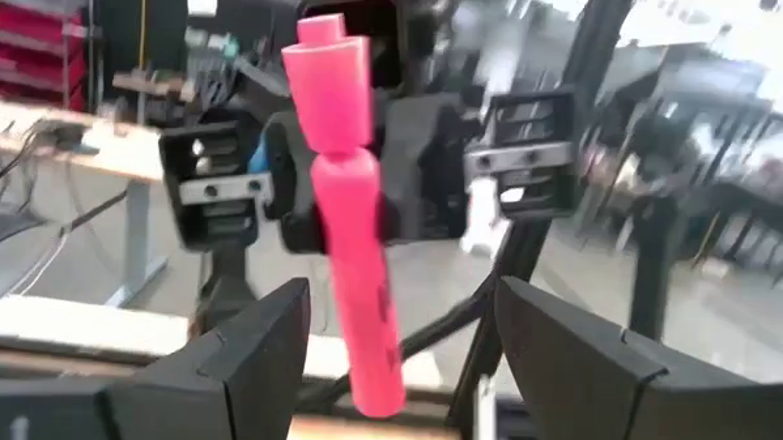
**Depth to the marker at pixel x=340, y=144, please. Report lengths in centimeters. Round it.**
10 centimeters.

**What's the vertical misalignment between the gripper heading and the marker at pixel x=340, y=144, seen in the wrist cam in centimeters? Round it.**
4 centimeters up.

**Camera view: the marker at pixel x=340, y=144 left or right of the gripper?**
Left.

